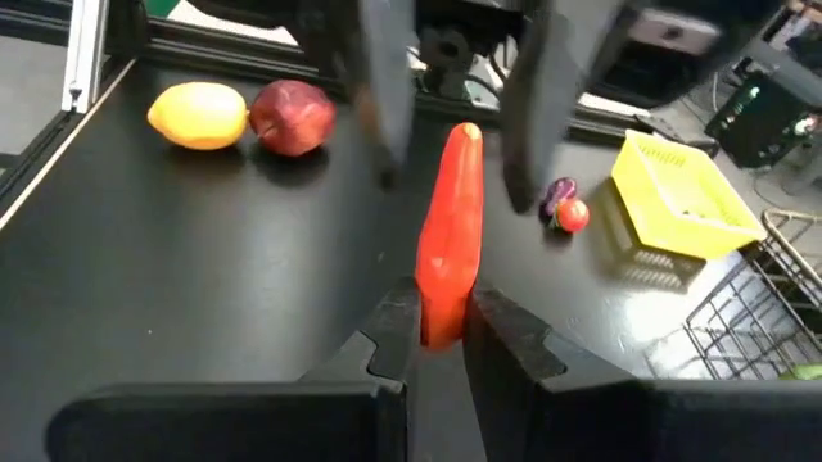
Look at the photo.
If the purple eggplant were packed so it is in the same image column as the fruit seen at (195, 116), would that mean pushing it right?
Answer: no
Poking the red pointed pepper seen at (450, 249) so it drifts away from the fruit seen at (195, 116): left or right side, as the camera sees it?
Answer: left
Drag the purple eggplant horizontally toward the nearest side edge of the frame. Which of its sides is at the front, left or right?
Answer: right
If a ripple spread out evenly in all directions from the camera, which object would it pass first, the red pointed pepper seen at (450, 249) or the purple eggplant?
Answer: the red pointed pepper
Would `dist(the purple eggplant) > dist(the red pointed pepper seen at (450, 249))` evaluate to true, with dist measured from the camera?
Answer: yes
